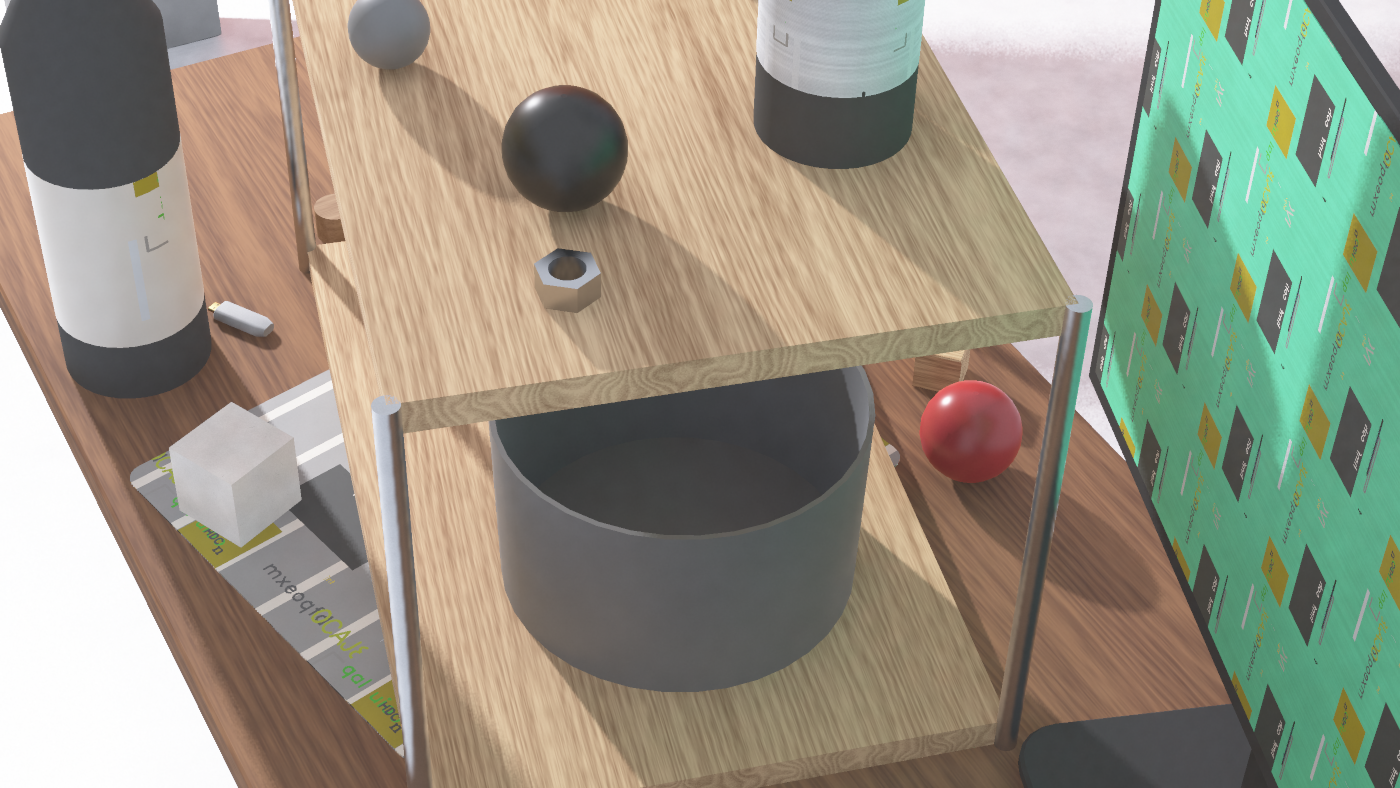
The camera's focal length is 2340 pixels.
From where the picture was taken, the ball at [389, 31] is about 1.11 m away.
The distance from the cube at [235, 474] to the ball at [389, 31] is 0.29 m.
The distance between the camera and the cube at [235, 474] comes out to 1.28 m.
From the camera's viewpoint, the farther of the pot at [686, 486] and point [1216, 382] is the pot at [686, 486].
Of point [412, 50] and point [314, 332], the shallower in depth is point [412, 50].
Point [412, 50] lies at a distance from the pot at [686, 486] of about 0.32 m.
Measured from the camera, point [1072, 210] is 2.63 m away.
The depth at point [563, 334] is 1.00 m.
